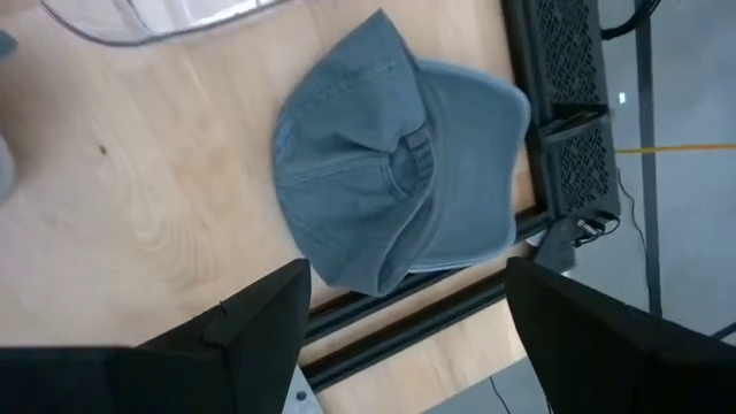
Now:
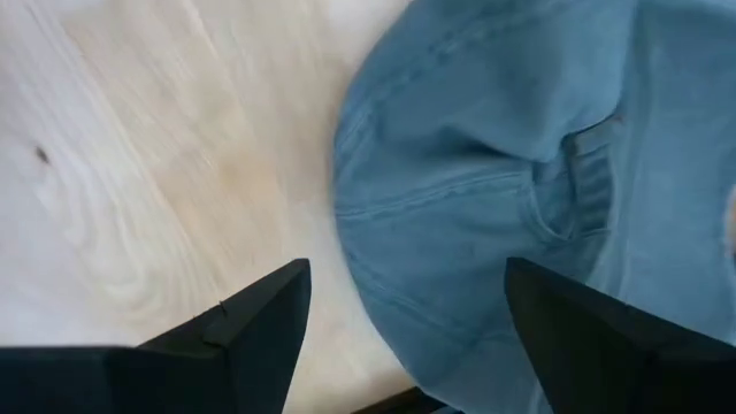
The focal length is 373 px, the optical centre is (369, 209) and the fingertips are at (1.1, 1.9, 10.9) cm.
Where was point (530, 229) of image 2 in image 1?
[391, 192]
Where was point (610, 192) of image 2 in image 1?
[432, 169]
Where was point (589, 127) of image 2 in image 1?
[411, 132]
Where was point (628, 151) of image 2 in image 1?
[443, 145]
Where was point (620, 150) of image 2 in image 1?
[437, 145]
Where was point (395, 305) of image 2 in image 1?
[312, 237]
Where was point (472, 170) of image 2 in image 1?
[352, 157]
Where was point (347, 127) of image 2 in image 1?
[280, 132]
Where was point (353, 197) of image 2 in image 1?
[283, 172]
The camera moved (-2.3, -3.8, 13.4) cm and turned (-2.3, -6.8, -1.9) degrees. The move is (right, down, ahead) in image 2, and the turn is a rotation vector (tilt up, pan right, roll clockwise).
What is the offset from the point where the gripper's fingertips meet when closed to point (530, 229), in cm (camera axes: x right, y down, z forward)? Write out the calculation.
Same point in image 1: (391, 192)
Lens distortion: small
With the camera's turn undone = (391, 192) rotated by (2.3, 6.8, 1.9) degrees = (437, 178)
Parallax in x = 437 − 530 = -93 px
Pixels from centre = 437 − 369 = 68 px
Depth = (focal length × move right − pixels from centre × move ahead) ÷ parallax = (373 × (-2.3) − 68 × 13.4) ÷ (-93) = (-857.9 − 911.2) ÷ (-93) = -1769.1 ÷ (-93) = 19.0 cm
Right of the camera = (x − centre x) × depth ÷ focal length = (530 − 369) × 19.0 ÷ 373 = 8.2 cm
Down from the camera = (y − centre y) × depth ÷ focal length = (229 − 209) × 19.0 ÷ 373 = 1.0 cm
From the fingertips = (right, down, depth) − fingertips = (8.2, 1.0, 19.0) − (1.1, 1.9, 10.9) = (7.1, -0.9, 8.1) cm
Between the fingers? no
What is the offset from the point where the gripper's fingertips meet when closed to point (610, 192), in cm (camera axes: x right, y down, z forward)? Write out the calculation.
Same point in image 1: (432, 169)
Lens distortion: small
With the camera's turn undone = (432, 169) rotated by (2.3, 6.8, 1.9) degrees = (481, 155)
Parallax in x = 481 − 610 = -129 px
Pixels from centre = 481 − 369 = 112 px
Depth = (focal length × move right − pixels from centre × move ahead) ÷ parallax = (373 × (-2.3) − 112 × 13.4) ÷ (-129) = (-857.9 − 1500.8) ÷ (-129) = -2358.7 ÷ (-129) = 18.3 cm
Right of the camera = (x − centre x) × depth ÷ focal length = (610 − 369) × 18.3 ÷ 373 = 11.8 cm
Down from the camera = (y − centre y) × depth ÷ focal length = (192 − 209) × 18.3 ÷ 373 = -0.8 cm
From the fingertips = (right, down, depth) − fingertips = (11.8, -0.8, 18.3) − (1.1, 1.9, 10.9) = (10.7, -2.7, 7.4) cm
Between the fingers? no
